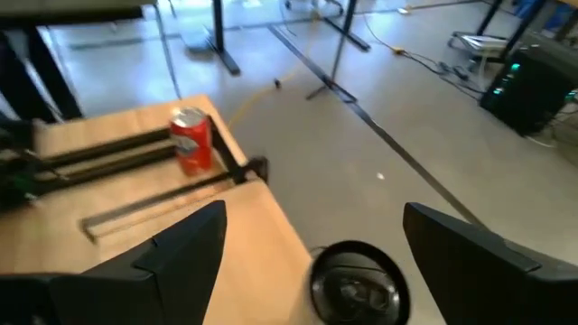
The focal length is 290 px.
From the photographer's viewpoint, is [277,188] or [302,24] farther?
[302,24]

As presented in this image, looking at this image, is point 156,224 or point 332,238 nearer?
point 156,224

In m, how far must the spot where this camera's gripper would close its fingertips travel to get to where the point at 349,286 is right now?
0.06

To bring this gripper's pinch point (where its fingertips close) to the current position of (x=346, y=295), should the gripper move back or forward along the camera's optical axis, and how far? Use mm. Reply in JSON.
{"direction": "forward", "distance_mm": 38}

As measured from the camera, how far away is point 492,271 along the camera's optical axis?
6.6cm

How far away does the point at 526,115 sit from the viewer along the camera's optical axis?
2239mm

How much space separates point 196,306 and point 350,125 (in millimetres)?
2104

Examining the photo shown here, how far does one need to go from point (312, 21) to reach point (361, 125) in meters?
1.77

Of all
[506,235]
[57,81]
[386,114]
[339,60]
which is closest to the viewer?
[57,81]

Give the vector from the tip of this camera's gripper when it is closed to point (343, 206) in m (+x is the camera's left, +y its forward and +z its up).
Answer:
(-0.262, 1.516, -0.227)

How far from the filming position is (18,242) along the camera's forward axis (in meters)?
0.44

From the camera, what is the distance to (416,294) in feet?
4.37

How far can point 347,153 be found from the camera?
75.39 inches

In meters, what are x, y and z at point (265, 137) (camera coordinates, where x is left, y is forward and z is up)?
(0.194, 1.924, 0.160)

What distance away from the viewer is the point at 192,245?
7.6 centimetres

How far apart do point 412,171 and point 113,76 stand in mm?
2230

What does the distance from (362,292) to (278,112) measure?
2.02 metres

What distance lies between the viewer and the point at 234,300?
28.3 cm

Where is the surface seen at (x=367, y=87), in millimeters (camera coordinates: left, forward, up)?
(-619, 2493, 640)

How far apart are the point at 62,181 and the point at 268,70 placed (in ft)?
7.00

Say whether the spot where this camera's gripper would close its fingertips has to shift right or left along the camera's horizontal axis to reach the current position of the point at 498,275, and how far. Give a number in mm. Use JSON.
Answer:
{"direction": "right", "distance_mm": 35}

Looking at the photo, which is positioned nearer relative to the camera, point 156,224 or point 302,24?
point 156,224

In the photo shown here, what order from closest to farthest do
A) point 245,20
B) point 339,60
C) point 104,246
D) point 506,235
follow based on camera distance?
1. point 104,246
2. point 506,235
3. point 339,60
4. point 245,20

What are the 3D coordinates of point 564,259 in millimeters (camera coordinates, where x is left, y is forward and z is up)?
(-1452, 1556, -525)

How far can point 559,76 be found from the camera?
6.567 ft

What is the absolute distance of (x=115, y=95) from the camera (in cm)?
199.9

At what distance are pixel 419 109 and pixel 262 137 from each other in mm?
1325
